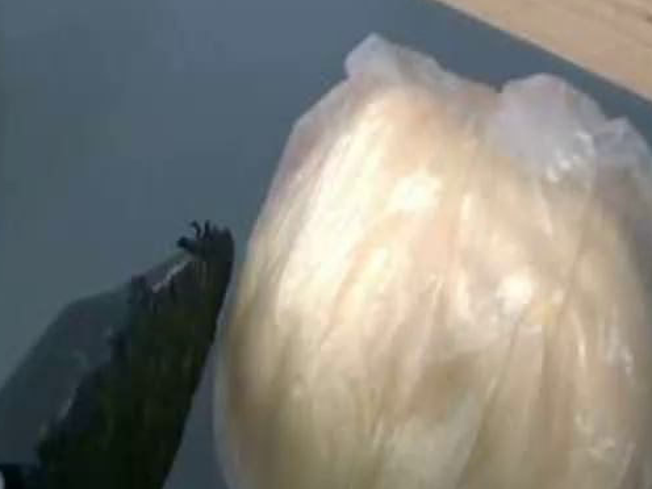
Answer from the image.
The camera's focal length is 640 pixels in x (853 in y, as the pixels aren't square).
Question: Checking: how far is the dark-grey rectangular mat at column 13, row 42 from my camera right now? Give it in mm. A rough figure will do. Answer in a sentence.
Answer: The dark-grey rectangular mat at column 13, row 42 sits about 227 millimeters away.

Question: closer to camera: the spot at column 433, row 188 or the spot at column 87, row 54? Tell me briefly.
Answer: The spot at column 433, row 188 is closest.

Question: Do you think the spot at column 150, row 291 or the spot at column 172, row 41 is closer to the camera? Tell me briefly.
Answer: The spot at column 150, row 291 sits closer.

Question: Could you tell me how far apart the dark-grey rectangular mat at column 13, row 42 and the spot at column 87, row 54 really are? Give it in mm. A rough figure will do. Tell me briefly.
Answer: About 27 millimeters apart.

